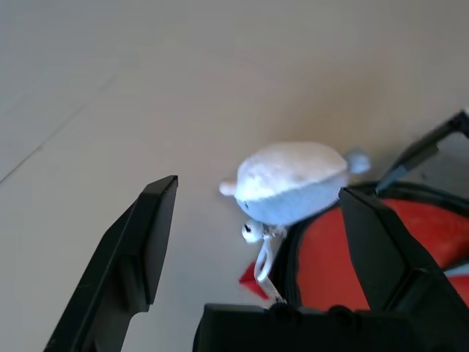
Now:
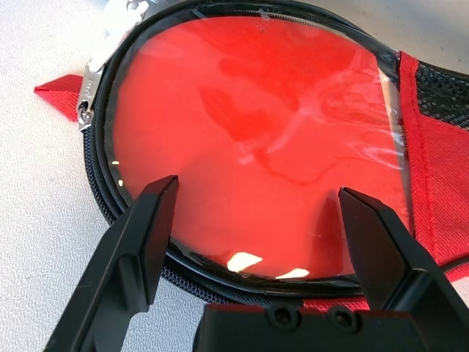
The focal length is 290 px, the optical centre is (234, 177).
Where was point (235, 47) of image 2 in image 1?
hidden
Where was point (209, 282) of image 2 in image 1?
out of view
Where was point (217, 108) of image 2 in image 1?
hidden
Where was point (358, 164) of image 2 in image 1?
out of view
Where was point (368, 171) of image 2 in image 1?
out of view
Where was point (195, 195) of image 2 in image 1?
out of view
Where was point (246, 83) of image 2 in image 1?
hidden
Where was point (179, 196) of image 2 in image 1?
out of view
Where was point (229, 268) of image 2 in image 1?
out of view
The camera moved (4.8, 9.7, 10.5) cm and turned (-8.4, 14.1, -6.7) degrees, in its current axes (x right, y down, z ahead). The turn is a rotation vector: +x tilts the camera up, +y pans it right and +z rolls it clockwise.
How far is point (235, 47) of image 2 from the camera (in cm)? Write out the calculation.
Same point in image 1: hidden, so can't triangulate
Depth ≈ 16.8 cm
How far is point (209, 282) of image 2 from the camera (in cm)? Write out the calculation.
Same point in image 1: out of view, so can't triangulate
Depth ≈ 11.8 cm
